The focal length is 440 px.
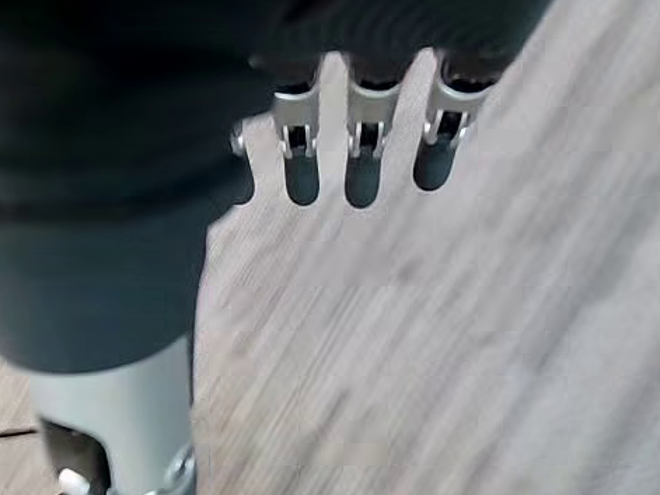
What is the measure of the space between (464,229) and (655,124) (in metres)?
0.281

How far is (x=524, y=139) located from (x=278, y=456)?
2.384 feet

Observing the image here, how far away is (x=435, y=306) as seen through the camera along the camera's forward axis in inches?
30.24

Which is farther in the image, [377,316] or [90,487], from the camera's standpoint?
[377,316]

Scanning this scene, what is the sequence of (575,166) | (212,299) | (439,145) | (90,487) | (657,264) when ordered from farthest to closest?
(212,299), (575,166), (657,264), (439,145), (90,487)

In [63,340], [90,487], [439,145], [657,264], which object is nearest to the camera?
[63,340]

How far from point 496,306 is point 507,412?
157mm

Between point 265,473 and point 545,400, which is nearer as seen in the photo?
point 545,400

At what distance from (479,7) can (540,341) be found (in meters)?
0.671

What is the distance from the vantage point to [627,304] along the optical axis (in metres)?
0.612

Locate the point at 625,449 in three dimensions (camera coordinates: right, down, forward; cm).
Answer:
(34.7, 24.0, 54.7)

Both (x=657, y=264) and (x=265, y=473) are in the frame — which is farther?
(x=265, y=473)

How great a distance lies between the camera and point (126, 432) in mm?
84

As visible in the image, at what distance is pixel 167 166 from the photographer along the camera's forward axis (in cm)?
5.0

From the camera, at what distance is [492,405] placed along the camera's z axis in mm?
652

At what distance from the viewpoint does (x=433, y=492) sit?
0.650 metres

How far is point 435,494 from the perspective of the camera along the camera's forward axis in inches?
25.54

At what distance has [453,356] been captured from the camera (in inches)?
28.16

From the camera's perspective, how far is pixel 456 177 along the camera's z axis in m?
0.847

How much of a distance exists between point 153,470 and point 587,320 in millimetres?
657

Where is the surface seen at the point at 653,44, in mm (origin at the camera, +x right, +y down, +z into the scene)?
(471, -295, 734)

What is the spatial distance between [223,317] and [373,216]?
0.473 m

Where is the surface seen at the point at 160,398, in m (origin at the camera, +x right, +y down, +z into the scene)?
(-0.034, 0.031, 0.084)
